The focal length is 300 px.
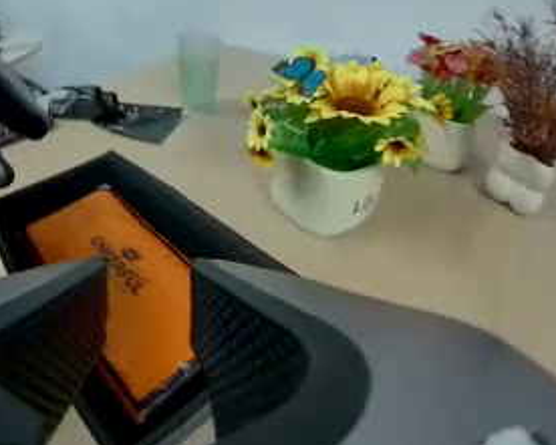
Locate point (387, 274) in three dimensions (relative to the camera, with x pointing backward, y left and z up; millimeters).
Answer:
(-341, -112, -55)

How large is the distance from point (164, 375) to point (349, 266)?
0.23m

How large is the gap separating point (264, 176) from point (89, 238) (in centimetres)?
26.9

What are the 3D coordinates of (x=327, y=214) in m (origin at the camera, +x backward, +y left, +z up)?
(-0.343, -0.051, 0.008)

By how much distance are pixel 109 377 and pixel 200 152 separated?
0.34 metres

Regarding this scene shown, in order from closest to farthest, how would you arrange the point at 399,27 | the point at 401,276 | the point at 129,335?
1. the point at 129,335
2. the point at 401,276
3. the point at 399,27

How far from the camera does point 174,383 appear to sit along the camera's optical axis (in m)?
0.16

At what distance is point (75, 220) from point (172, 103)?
0.41m

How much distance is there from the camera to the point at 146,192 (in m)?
0.24

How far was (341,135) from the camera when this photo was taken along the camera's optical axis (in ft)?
0.98

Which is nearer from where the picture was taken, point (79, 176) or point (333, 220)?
point (79, 176)

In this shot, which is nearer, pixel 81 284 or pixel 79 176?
pixel 81 284

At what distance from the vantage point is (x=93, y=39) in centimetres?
115.4

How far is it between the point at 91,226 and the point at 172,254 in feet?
0.21

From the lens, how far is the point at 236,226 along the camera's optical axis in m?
0.35

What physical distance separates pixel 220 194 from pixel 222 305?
0.949 ft

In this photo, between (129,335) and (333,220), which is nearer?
(129,335)

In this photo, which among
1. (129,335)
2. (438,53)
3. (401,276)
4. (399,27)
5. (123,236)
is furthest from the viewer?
(399,27)

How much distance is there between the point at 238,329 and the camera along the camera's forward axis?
0.321 ft

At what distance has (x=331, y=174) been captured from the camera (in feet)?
1.04

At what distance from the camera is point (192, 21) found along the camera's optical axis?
0.90m

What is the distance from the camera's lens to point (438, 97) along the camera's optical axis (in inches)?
14.18

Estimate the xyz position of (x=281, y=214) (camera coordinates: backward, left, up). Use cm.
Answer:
(-37.5, -0.4, 0.9)
